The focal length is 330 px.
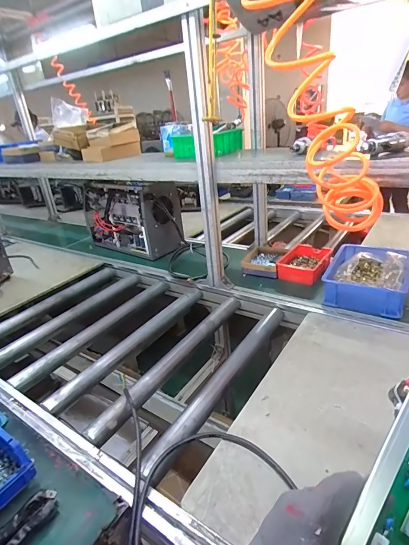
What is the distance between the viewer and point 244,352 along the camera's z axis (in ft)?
2.804

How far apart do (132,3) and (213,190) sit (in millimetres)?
536

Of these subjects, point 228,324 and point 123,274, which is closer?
point 228,324

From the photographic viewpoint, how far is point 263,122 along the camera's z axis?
1.179 metres

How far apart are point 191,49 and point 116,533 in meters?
1.021

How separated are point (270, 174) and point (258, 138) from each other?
0.373m

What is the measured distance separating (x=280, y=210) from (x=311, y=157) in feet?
4.960

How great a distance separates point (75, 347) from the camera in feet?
3.154

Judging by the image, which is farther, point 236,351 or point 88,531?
point 236,351

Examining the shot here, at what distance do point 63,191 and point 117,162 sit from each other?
139.7 cm

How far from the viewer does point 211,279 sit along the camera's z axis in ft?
3.708

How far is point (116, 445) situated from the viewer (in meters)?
1.064

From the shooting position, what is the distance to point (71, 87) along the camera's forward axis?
2.036m

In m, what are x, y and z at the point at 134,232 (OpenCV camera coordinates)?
(-0.331, -0.190, 1.556)

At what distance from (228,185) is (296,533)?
240.8 centimetres

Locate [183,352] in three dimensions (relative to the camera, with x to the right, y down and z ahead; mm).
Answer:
(-57, 214, 882)

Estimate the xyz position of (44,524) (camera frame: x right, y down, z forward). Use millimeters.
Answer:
(-231, 365, 478)

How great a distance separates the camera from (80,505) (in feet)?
1.646

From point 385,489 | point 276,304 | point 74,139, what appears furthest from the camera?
point 74,139

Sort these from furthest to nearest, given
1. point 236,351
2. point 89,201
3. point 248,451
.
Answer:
point 89,201, point 236,351, point 248,451

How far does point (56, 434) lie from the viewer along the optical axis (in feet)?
2.138

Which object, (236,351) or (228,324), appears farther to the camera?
(228,324)

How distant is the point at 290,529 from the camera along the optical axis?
23.2 centimetres
